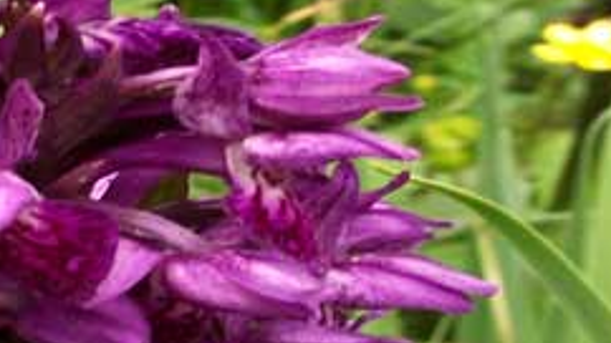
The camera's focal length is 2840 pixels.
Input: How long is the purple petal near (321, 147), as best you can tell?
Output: 0.016 metres
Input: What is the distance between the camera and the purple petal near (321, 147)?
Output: 0.273 metres
